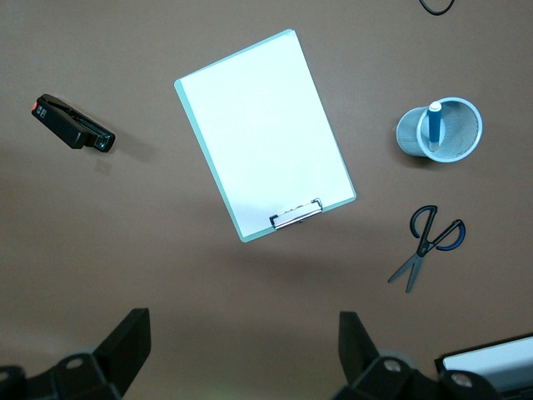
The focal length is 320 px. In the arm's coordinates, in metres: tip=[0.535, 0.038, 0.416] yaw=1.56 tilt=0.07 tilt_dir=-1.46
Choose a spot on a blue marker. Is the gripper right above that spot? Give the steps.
Blue marker: at (435, 108)
Where the gripper would land: (275, 205)
Offset right in the picture ≈ 0.218 m
Offset up in the picture ≈ 0.144 m
Picture right, in the arm's axes = (cos(yaw), sin(yaw)) = (cos(1.56), sin(1.56)) = (0.011, 1.000)
Picture up, in the arm's axes = (-sin(yaw), cos(yaw)) = (-1.000, 0.011)
Move = offset right · picture right + offset up · picture up = 0.218 · (0.011, 1.000) + 0.144 · (-1.000, 0.011) = (-0.142, 0.220) m
Goal = tip + move = (0.535, 0.038) + (-0.142, 0.220) = (0.393, 0.258) m
Length of the move = √((-0.142)² + 0.220²) = 0.262 m
Lined up (within 0.02 m)? 0.262 ≥ 0.02, so no
